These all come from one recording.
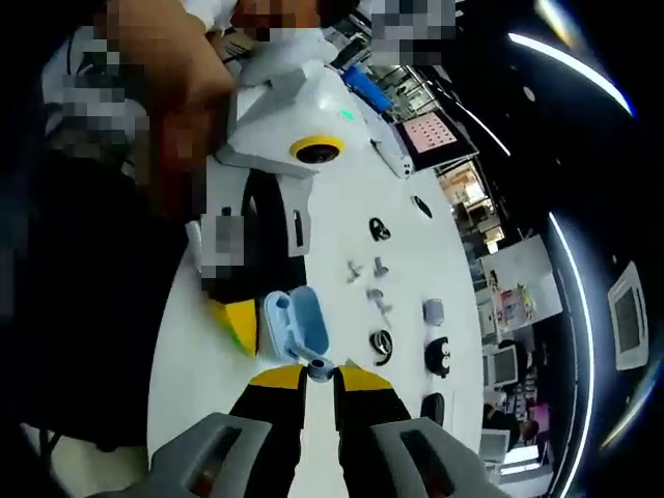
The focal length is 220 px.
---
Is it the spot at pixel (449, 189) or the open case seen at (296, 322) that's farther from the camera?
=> spot at pixel (449, 189)
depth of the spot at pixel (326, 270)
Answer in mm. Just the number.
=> 230
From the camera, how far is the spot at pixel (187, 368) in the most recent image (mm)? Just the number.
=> 110
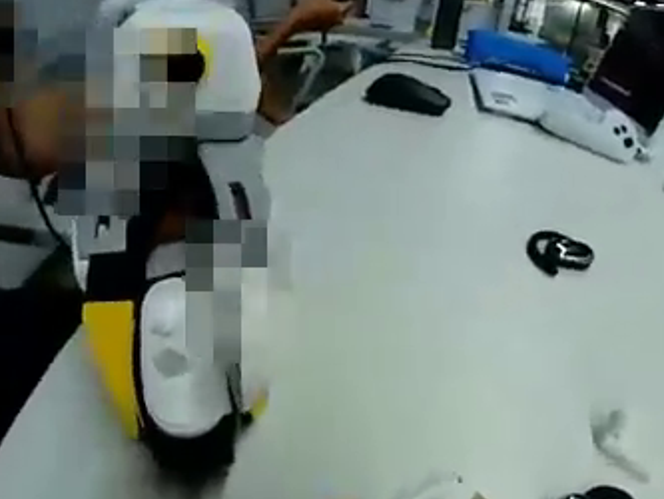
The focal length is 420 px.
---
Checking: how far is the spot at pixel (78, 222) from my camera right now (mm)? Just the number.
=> 153
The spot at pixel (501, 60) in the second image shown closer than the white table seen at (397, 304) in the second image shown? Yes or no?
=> No
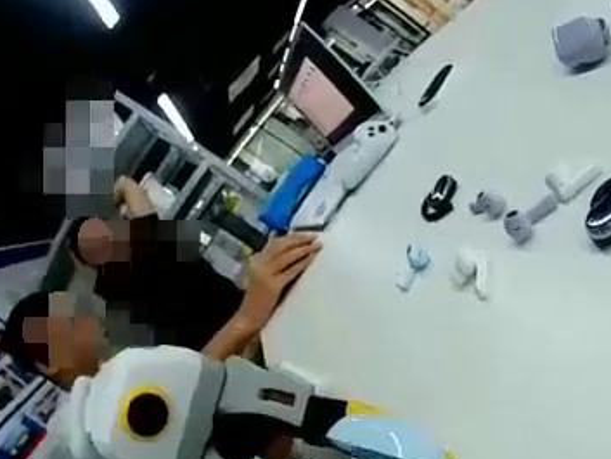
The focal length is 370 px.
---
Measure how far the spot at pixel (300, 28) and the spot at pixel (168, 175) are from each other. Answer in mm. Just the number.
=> 2959
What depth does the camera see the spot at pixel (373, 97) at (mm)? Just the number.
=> 623
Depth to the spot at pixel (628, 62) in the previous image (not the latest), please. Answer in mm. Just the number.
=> 553
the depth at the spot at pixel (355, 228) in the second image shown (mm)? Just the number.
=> 247
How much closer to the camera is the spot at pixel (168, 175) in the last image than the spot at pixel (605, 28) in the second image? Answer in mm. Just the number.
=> 1100
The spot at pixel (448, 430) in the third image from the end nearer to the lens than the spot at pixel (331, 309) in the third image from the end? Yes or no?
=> No
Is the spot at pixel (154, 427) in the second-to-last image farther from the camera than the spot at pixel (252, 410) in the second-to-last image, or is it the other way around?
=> spot at pixel (252, 410) in the second-to-last image
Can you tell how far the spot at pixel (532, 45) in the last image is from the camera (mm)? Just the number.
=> 330
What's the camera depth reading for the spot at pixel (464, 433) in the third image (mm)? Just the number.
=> 126
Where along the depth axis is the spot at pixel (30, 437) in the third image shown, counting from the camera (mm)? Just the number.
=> 1037
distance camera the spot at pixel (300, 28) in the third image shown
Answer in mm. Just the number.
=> 620
